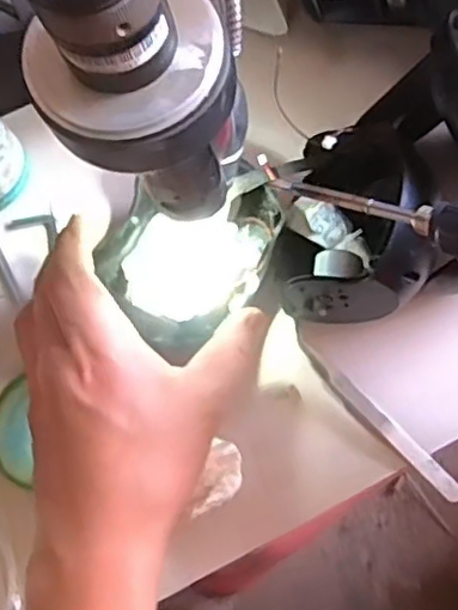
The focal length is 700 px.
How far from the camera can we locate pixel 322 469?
1.222ft

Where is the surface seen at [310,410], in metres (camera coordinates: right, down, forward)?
(0.046, 0.056, 0.379)

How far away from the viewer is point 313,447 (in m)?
0.38

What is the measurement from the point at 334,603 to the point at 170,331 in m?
0.53

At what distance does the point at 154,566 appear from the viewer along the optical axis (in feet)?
0.99

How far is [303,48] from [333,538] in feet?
1.82

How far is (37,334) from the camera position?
0.32 metres

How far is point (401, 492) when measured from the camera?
786 mm

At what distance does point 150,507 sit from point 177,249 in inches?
5.82

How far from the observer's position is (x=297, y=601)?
777 millimetres

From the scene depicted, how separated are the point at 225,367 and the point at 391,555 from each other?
541 millimetres

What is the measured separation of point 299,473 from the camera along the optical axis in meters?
0.37

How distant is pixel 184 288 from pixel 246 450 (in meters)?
0.09

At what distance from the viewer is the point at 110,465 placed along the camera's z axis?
29.6 cm

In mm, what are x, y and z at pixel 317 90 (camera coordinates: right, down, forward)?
(58, -139, 437)

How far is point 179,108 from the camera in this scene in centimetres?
18.7

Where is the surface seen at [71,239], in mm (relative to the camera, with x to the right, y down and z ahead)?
(-71, -31, 332)
